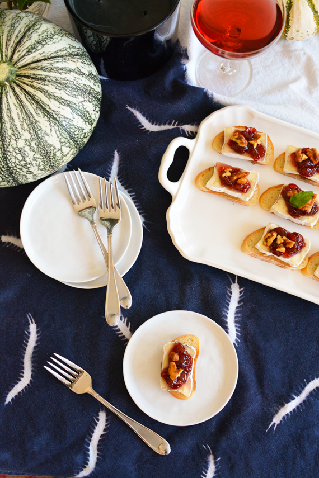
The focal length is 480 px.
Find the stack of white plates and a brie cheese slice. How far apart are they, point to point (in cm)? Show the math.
Stack of white plates: pixel (75, 236), depth ≈ 61.6 cm
Brie cheese slice: pixel (165, 365), depth ≈ 59.0 cm
Difference in the image plane ≈ 19.9 cm
Depth difference = 61.6 − 59.0 = 2.6 cm
Total distance = √(difference in the image plane² + depth difference²) = √(19.9² + 2.6²) = 20.1 cm
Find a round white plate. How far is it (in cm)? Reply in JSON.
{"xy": [207, 368], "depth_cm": 61.3}
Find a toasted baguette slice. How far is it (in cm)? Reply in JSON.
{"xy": [259, 255], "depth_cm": 62.3}
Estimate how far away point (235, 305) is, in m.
0.633
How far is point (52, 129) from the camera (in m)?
0.538
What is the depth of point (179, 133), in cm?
65.9
